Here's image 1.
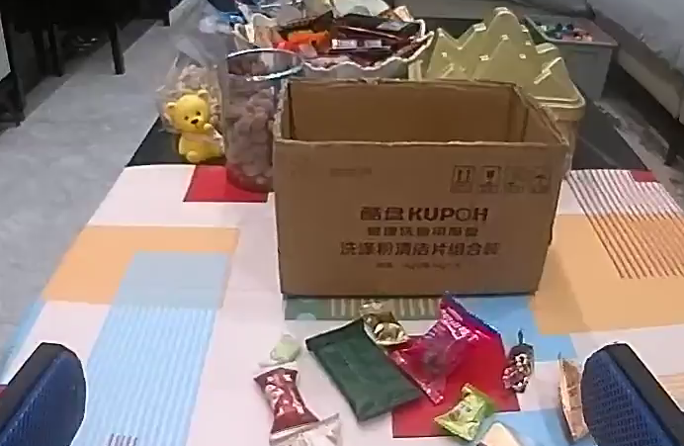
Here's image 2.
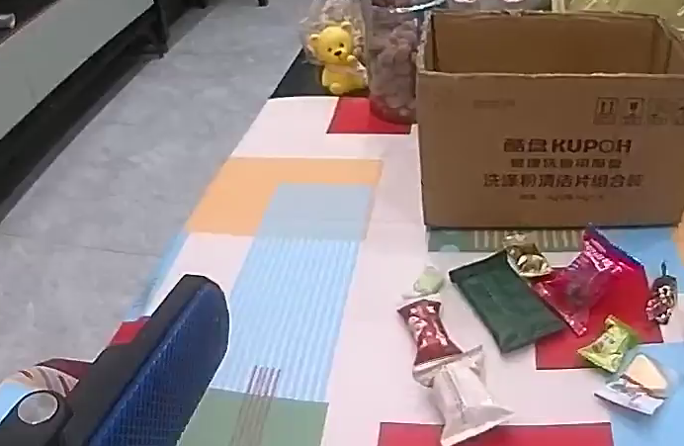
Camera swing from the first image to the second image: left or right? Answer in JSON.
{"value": "left"}
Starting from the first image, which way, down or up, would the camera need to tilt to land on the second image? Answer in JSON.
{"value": "down"}
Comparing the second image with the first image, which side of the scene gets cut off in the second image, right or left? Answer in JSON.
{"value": "right"}
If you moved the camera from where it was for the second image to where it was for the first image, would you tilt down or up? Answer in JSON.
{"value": "up"}
